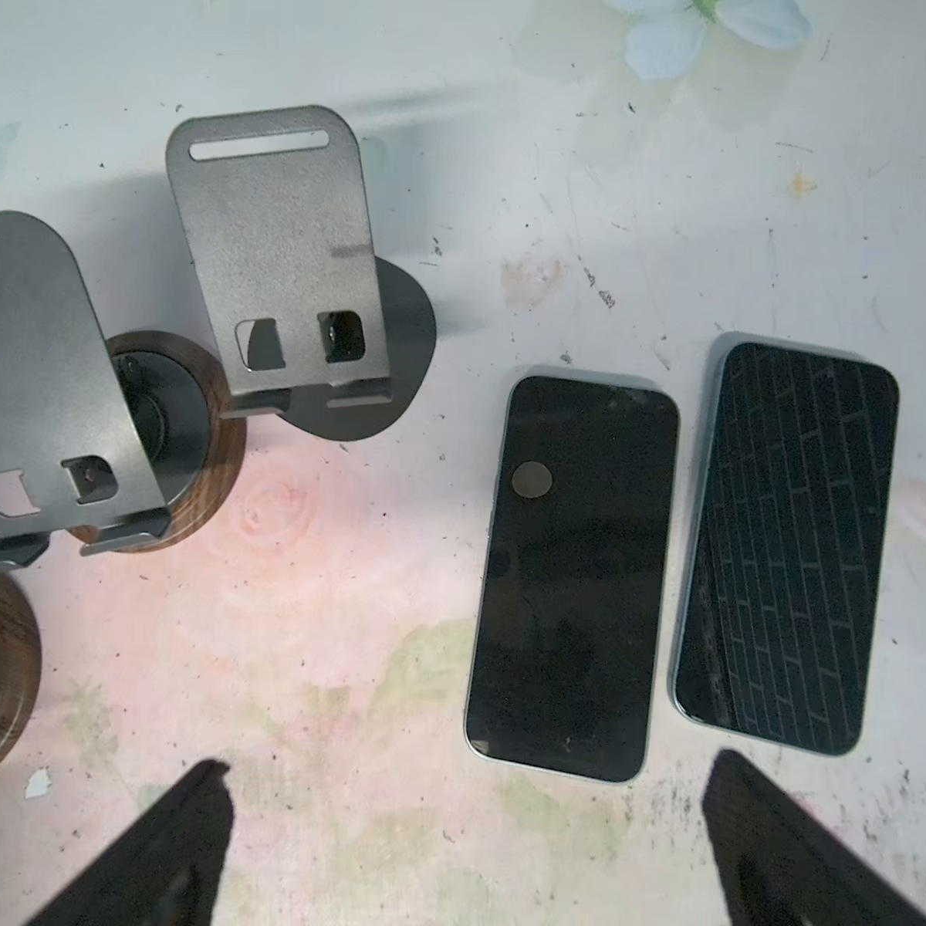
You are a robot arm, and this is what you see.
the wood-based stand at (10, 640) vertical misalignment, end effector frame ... 6.6 cm down
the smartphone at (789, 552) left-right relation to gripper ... right
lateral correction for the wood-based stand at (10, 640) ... left
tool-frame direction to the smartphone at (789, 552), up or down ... down
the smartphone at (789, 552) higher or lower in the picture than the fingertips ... higher
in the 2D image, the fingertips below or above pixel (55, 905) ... above
